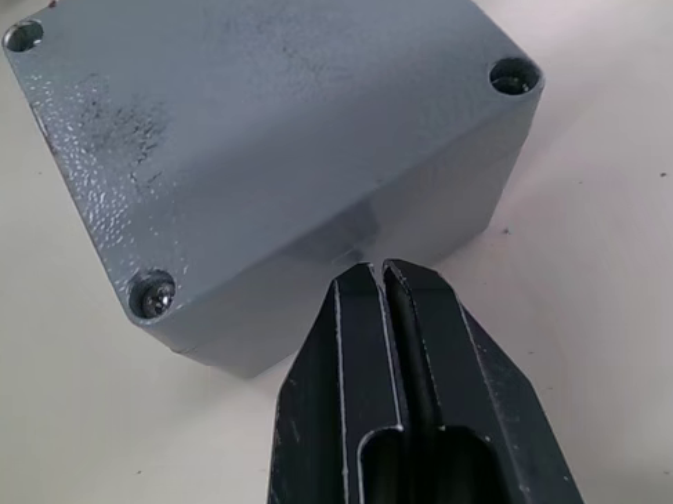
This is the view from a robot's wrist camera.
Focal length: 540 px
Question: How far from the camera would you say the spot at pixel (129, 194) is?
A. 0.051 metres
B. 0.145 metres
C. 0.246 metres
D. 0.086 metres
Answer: D.

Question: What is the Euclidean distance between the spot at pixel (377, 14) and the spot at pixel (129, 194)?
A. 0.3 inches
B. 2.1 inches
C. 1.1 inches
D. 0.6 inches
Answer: B.

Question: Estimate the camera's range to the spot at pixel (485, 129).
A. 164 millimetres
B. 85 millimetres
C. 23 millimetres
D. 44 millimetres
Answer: B.

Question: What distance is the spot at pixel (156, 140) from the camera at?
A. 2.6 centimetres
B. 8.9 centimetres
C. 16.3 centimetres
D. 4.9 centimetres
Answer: B.

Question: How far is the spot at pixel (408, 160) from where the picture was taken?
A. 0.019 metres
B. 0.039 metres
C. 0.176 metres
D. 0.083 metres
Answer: D.

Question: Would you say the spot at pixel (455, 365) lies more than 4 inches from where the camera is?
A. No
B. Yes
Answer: A.

